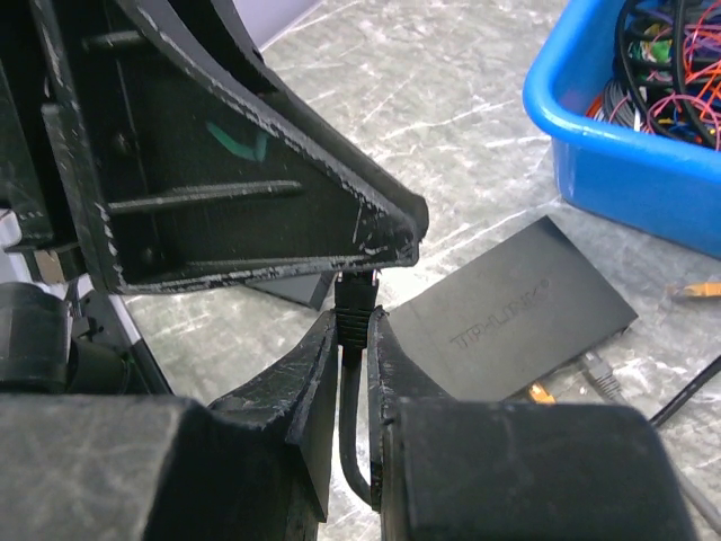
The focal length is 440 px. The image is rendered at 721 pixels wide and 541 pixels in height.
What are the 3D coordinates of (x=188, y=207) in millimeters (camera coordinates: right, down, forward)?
(-49, -16, 120)

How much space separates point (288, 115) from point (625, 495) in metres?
0.13

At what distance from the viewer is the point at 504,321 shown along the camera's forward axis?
1.056 ft

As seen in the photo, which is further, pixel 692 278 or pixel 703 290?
pixel 692 278

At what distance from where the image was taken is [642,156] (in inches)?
9.51

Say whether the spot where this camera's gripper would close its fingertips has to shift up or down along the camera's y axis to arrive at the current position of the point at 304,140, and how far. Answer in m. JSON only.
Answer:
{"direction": "up", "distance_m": 0.052}

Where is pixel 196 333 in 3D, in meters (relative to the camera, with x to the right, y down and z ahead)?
(-0.160, 0.060, 0.411)

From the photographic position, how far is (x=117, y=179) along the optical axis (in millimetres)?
113

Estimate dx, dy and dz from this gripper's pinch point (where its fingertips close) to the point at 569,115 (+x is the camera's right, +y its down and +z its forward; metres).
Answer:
(0.124, -0.109, 0.111)

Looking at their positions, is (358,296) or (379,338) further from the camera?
(358,296)

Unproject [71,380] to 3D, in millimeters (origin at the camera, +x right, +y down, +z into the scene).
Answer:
(-229, 86, 338)

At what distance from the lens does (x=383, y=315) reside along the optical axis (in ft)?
0.45

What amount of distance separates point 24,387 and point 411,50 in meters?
0.46

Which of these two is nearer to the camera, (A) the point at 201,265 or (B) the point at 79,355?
(A) the point at 201,265

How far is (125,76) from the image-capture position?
112 mm

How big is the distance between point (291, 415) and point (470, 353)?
0.27 meters

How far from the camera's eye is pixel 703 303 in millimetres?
318

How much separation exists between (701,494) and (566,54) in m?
0.29

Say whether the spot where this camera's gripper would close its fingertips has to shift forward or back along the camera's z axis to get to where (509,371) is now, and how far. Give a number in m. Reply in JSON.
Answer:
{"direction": "forward", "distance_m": 0.159}

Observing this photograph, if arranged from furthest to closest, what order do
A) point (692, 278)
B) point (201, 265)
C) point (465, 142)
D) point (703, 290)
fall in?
point (465, 142)
point (692, 278)
point (703, 290)
point (201, 265)

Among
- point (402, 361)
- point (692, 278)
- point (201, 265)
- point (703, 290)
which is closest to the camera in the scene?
point (402, 361)

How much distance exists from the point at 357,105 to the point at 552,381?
0.33 m

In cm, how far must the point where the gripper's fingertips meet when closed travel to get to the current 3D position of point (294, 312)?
25.4

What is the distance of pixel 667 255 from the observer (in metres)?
0.34

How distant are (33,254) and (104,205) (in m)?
0.02

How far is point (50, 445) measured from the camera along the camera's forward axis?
32mm

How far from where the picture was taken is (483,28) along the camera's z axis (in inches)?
18.66
